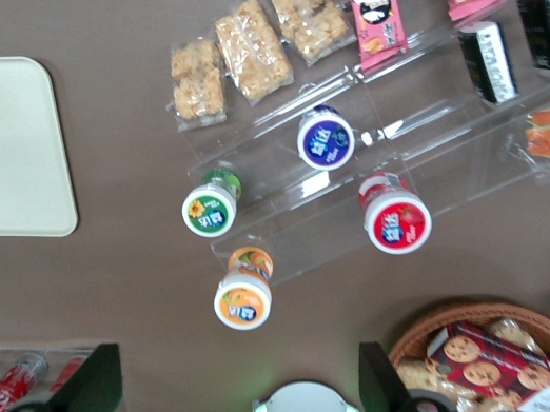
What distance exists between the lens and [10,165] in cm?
60.2

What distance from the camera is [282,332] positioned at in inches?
26.80

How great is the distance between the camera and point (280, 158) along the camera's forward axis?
57.5 cm

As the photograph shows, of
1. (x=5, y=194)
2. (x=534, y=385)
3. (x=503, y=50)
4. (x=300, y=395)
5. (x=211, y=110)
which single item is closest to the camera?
(x=503, y=50)

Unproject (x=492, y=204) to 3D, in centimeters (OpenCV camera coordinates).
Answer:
(31.0, -0.1, 58.0)

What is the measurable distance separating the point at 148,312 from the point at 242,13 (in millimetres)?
490

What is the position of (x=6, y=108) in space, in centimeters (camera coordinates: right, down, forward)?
(-38.4, -14.0, 57.1)

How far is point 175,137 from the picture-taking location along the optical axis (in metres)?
0.574

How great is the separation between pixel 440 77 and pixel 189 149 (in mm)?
350

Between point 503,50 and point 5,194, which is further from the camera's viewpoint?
point 5,194

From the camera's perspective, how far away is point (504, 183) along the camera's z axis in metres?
0.560

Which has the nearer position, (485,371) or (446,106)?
(446,106)

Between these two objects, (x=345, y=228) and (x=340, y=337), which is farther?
(x=340, y=337)

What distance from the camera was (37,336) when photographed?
2.351ft

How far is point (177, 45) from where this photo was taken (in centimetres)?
52.9

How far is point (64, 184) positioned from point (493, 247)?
649mm

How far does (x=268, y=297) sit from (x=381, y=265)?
0.290m

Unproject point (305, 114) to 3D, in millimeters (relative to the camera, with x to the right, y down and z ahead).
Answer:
(33, -102, 451)

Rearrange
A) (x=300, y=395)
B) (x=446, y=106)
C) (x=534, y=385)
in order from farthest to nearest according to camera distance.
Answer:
(x=300, y=395) > (x=534, y=385) > (x=446, y=106)

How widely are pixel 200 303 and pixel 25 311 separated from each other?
315 millimetres

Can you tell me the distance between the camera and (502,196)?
0.575m

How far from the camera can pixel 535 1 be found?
38.2cm

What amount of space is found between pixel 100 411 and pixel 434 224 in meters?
0.557
